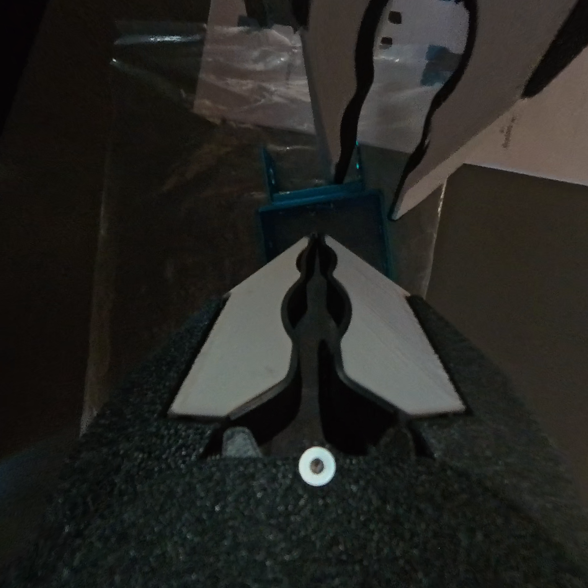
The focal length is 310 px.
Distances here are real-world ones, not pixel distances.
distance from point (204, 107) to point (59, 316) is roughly 14.1 centimeters
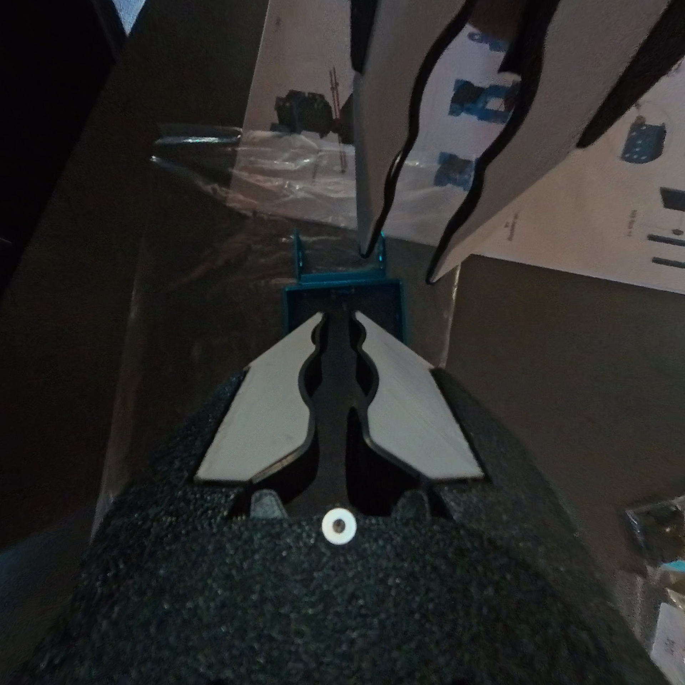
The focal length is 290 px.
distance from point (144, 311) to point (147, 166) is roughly 8.2 centimeters
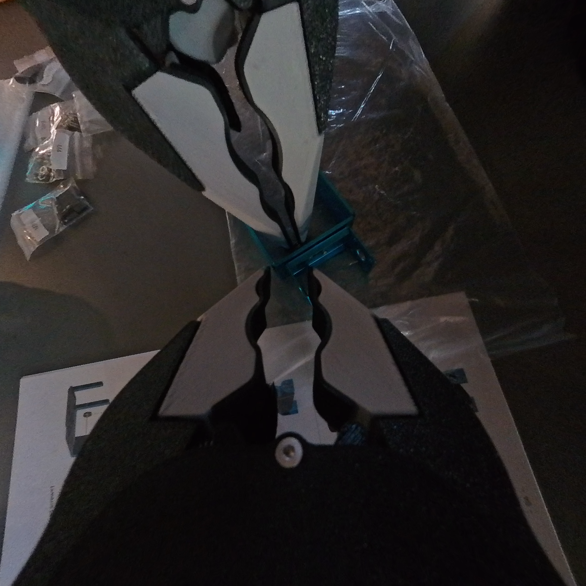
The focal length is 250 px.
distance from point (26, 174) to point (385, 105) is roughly 29.7 centimeters
